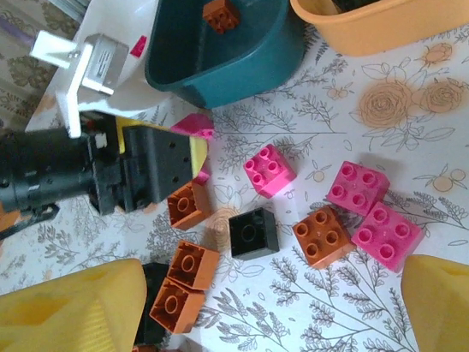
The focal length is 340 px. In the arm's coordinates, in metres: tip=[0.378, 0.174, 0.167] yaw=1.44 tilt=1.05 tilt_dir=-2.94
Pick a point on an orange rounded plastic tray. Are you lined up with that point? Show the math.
Orange rounded plastic tray: pixel (395, 26)
Where the gripper would land if it went straight down: (390, 306)
Offset right in the picture ≈ 0.047 m
Offset up in the picture ≈ 0.185 m
Picture right, in the arm's axes = (cos(yaw), sin(yaw)) = (cos(1.44), sin(1.44)) = (0.130, 0.991)
Picture up, in the arm's axes = (-sin(yaw), cos(yaw)) = (-0.991, 0.130)
Move = offset right × picture right + offset up × picture up = 0.047 × (0.130, 0.991) + 0.185 × (-0.991, 0.130) = (-0.177, 0.071) m
Target = tip + move = (0.378, 0.174) + (-0.177, 0.071) = (0.201, 0.245) m
Length of the move = √((-0.177)² + 0.071²) = 0.191 m
Lined up (within 0.02 m)? 0.191 ≥ 0.02, so no
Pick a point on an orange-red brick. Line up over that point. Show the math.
Orange-red brick: pixel (222, 13)
Where the gripper would land if it went straight down: (390, 306)
Offset right in the picture ≈ -0.121 m
Offset up in the picture ≈ 0.304 m
Picture right, in the arm's axes = (cos(yaw), sin(yaw)) = (cos(1.44), sin(1.44)) = (0.130, 0.991)
Picture up, in the arm's axes = (-sin(yaw), cos(yaw)) = (-0.991, 0.130)
Move = offset right × picture right + offset up × picture up = -0.121 × (0.130, 0.991) + 0.304 × (-0.991, 0.130) = (-0.317, -0.080) m
Target = tip + move = (0.378, 0.174) + (-0.317, -0.080) = (0.061, 0.094) m
Length of the move = √((-0.317)² + (-0.080)²) = 0.327 m
Already lined up (within 0.02 m)? 0.327 ≥ 0.02, so no
